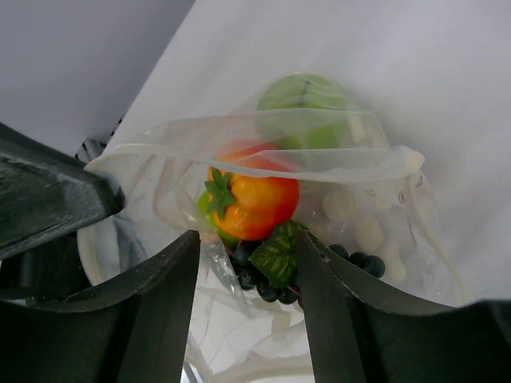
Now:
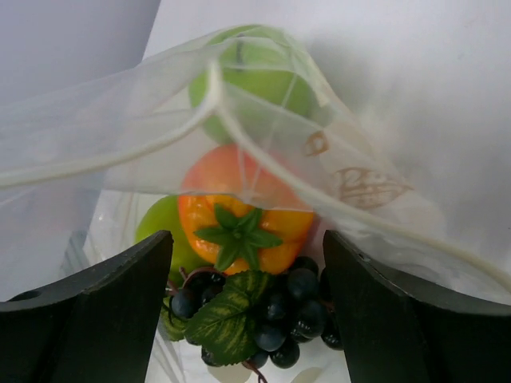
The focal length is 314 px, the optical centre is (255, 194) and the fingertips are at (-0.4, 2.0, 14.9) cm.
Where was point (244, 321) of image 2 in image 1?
[288, 259]
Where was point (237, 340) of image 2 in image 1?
[284, 271]
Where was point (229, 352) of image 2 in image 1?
[279, 279]
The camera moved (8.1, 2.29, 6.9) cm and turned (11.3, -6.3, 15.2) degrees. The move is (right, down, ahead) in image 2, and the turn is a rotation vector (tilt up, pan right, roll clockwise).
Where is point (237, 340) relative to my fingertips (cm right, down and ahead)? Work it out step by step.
Same point in image 1: (284, 271)
Lens distortion: small
Corrected for the turn = (284, 271) rotated by (-11.3, 6.3, -15.2) degrees = (352, 326)
Parallax in x = 352 − 237 = 115 px
Pixels from centre = 352 − 255 = 97 px
Depth = (focal length × move right − pixels from centre × move ahead) ÷ parallax = (314 × 8.1 − 97 × 6.9) ÷ 115 = (2543.4 − 669.3) ÷ 115 = 1874.1 ÷ 115 = 16.3 cm
Right of the camera = (x − centre x) × depth ÷ focal length = (237 − 255) × 16.3 ÷ 314 = -0.9 cm
Down from the camera = (y − centre y) × depth ÷ focal length = (340 − 194) × 16.3 ÷ 314 = 7.6 cm
Offset = (right, down, depth) − fingertips = (-0.9, 7.6, 16.3) − (-0.4, 2.0, 14.9) = (-0.5, 5.6, 1.4) cm
Is that point where the fingertips would close? no
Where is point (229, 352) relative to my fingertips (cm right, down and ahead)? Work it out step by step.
Same point in image 1: (279, 279)
Lens distortion: small
Corrected for the turn = (279, 279) rotated by (-11.3, 6.3, -15.2) degrees = (349, 337)
Parallax in x = 349 − 229 = 120 px
Pixels from centre = 349 − 255 = 94 px
Depth = (focal length × move right − pixels from centre × move ahead) ÷ parallax = (314 × 8.1 − 94 × 6.9) ÷ 120 = (2543.4 − 648.6) ÷ 120 = 1894.8 ÷ 120 = 15.8 cm
Right of the camera = (x − centre x) × depth ÷ focal length = (229 − 255) × 15.8 ÷ 314 = -1.3 cm
Down from the camera = (y − centre y) × depth ÷ focal length = (352 − 194) × 15.8 ÷ 314 = 8.0 cm
Offset = (right, down, depth) − fingertips = (-1.3, 8.0, 15.8) − (-0.4, 2.0, 14.9) = (-0.9, 6.0, 0.9) cm
Is that point where the fingertips would close? no
